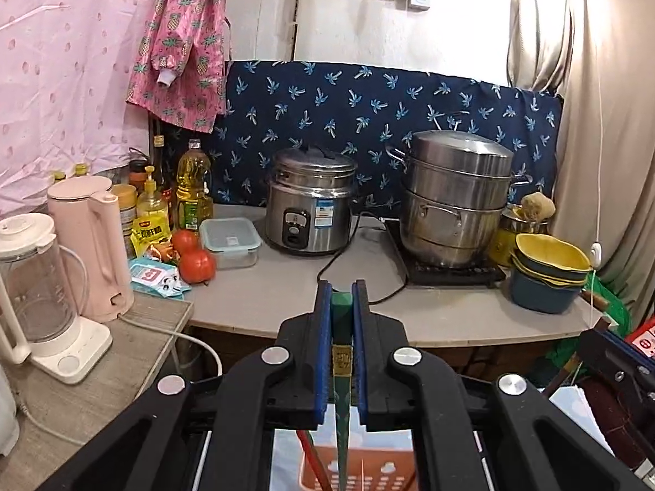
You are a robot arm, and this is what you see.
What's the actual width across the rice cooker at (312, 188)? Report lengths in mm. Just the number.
223
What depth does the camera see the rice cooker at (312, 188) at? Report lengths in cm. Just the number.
86.4
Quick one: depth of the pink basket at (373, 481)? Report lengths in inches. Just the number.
11.9
